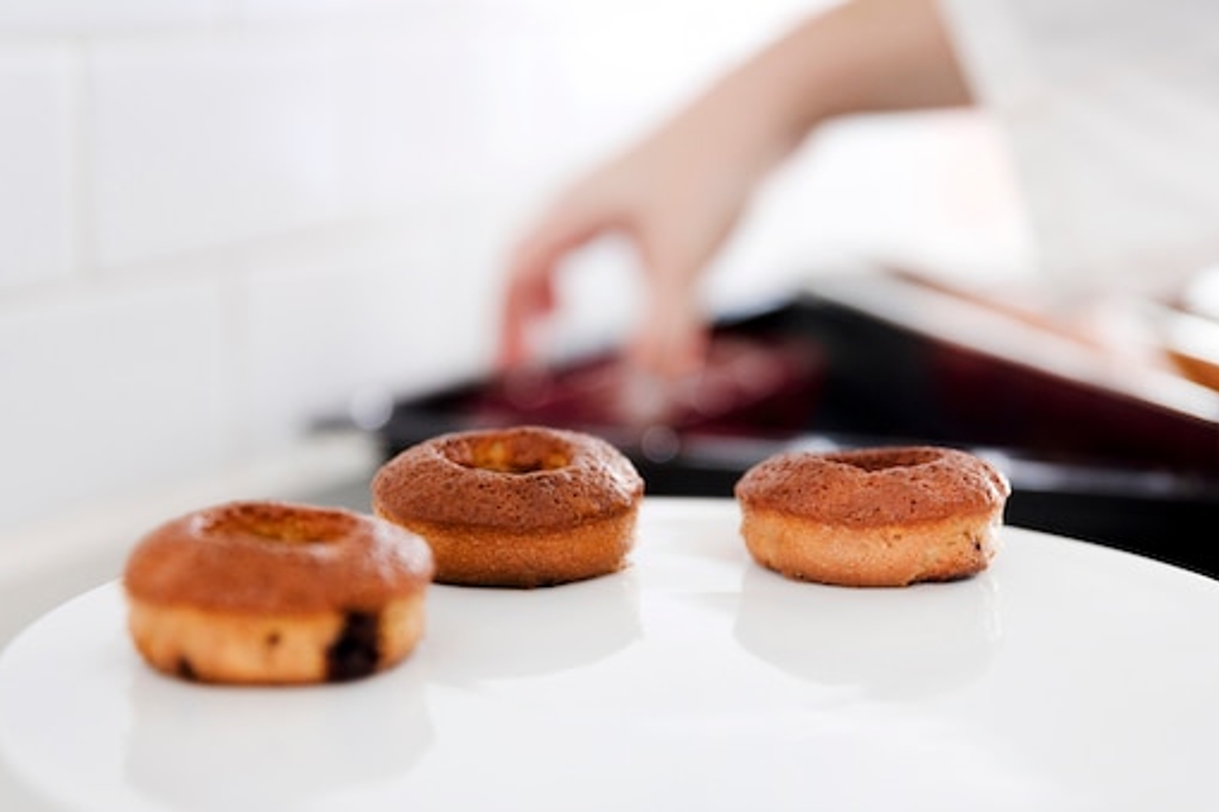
> Where along the depth axis is the point at (926, 755), counting from the camera?
[A] 268.8 cm
[B] 64.2 cm
[C] 131.3 cm
B
> How far is the donut seen at (276, 595) from where the picture was taken?
[A] 219.2 cm
[B] 120.5 cm
[C] 66.2 cm
C
> Need depth of the point at (297, 560) from the camera.
[A] 67.0 cm
[B] 100.1 cm
A
> Tell me the distance from the viewpoint to the point at (1189, 755).
[A] 64.3 cm
[B] 31.5 cm
A
> Straight-line distance, the point at (297, 560) to the donut seen at (276, 595)?
1.2 cm.
> How far from the point at (1189, 755) is the point at (708, 653)?
[A] 8.2 cm
[B] 3.5 cm
[C] 12.5 cm
[D] 5.3 cm
C
> Let me know the depth of the point at (708, 653).
[A] 98.2 cm
[B] 34.4 cm
[C] 69.2 cm
[D] 48.8 cm
C
